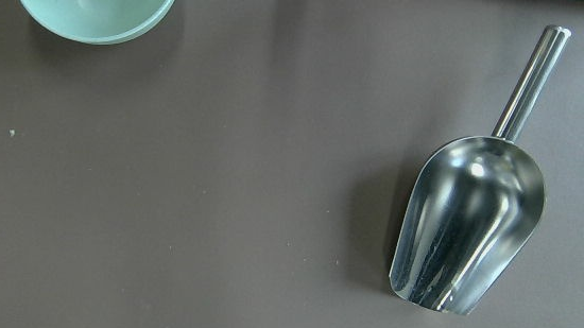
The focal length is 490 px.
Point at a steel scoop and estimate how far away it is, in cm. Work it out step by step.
Position in the image: (476, 201)
Edge pixels: (424, 306), (563, 28)
Size in pixels = √((563 − 424)² + (306 − 28)²) = 311 px
Actual size ≈ 23.6 cm
Distance from the camera = focal length × actual size / size in pixels = 490 × 23.6 / 311 = 37.2 cm
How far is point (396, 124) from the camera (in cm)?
42.0
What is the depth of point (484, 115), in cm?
41.9
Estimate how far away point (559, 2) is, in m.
0.426
